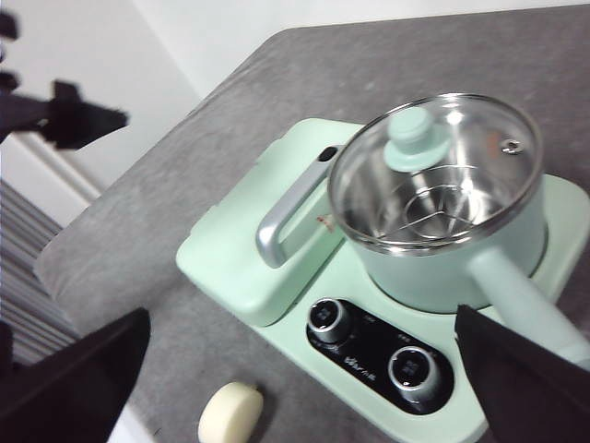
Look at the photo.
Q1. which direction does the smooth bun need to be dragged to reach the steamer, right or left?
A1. Right

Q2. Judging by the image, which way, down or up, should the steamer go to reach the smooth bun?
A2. Down

